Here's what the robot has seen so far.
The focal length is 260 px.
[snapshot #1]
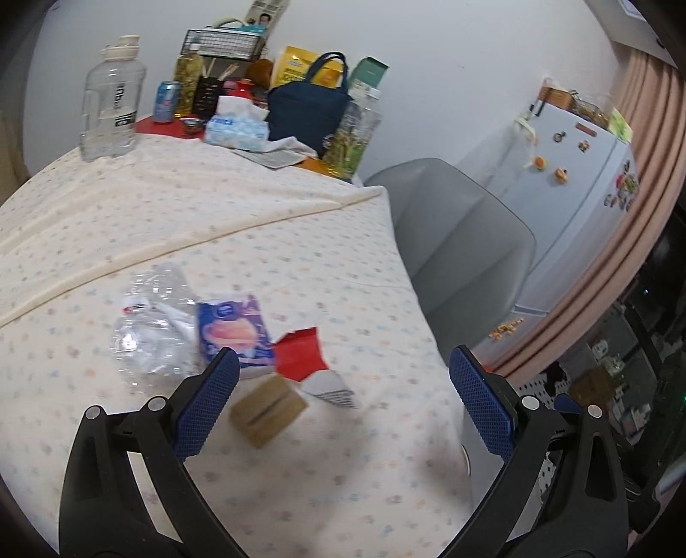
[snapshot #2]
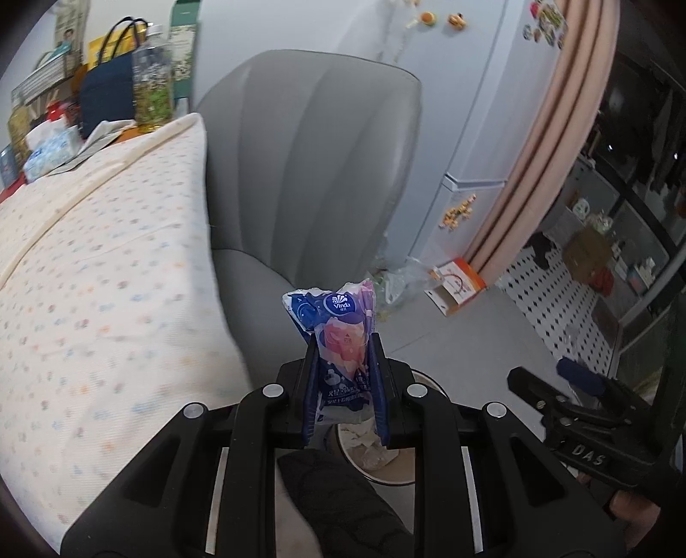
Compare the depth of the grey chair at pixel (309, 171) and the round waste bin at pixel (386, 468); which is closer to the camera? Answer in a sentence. Of the grey chair at pixel (309, 171) and the round waste bin at pixel (386, 468), the lower depth value goes to the grey chair.
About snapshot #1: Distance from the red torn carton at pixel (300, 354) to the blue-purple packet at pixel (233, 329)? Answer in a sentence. Measured point to point, the blue-purple packet at pixel (233, 329) and the red torn carton at pixel (300, 354) are 6.2 centimeters apart.
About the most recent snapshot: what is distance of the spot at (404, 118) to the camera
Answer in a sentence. The spot at (404, 118) appears at a camera distance of 29.8 centimeters.
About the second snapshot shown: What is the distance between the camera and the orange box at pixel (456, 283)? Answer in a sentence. Measured from the camera, the orange box at pixel (456, 283) is 116.1 centimeters away.
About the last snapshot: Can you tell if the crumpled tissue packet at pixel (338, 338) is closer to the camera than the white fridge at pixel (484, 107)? yes
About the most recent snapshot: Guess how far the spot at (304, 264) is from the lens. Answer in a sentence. The camera is separated from the spot at (304, 264) by 49.9 centimeters.
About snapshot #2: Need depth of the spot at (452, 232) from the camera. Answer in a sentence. Along the camera's viewing axis, the spot at (452, 232) is 102.9 centimeters out.
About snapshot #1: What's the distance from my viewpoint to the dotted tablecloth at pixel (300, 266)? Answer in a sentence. The image puts the dotted tablecloth at pixel (300, 266) at a depth of 31.0 centimeters.
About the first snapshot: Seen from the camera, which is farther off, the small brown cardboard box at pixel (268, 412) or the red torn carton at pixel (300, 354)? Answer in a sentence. Of the small brown cardboard box at pixel (268, 412) and the red torn carton at pixel (300, 354), the more remote from the camera is the red torn carton.
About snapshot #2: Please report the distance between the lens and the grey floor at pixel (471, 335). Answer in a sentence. The camera depth at the grey floor at pixel (471, 335) is 110.5 centimeters.
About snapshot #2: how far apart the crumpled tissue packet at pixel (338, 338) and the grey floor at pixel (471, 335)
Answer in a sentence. As the crow flies, the crumpled tissue packet at pixel (338, 338) to the grey floor at pixel (471, 335) is 118.8 centimeters.
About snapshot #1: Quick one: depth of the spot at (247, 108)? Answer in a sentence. The spot at (247, 108) sits 46.7 centimeters from the camera.
